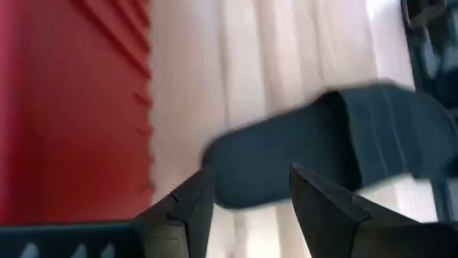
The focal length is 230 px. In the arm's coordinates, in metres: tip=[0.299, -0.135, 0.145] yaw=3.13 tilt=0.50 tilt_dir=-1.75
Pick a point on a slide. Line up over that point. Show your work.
Slide: pixel (250, 175)
Spot straight below the gripper: (230, 168)
Offset right in the picture ~ 0.021 m
Offset up in the picture ~ -0.009 m
Picture right, in the arm's axes = (cos(yaw), sin(yaw)) = (cos(3.13), sin(3.13)) = (-1.000, 0.012)
Picture up, in the arm's axes = (-sin(yaw), cos(yaw)) = (-0.012, -1.000)
Move = offset right * picture right + offset up * picture up = 0.021 * (-1.000, 0.012) + (-0.009) * (-0.012, -1.000) = (-0.021, 0.009) m
Goal = tip + move = (0.299, -0.135) + (-0.021, 0.009) = (0.278, -0.126) m
Distance to move = sqrt((-0.021)**2 + 0.009**2) = 0.023 m
Lined up before the move (within 0.02 m)? 0.023 >= 0.02, so no
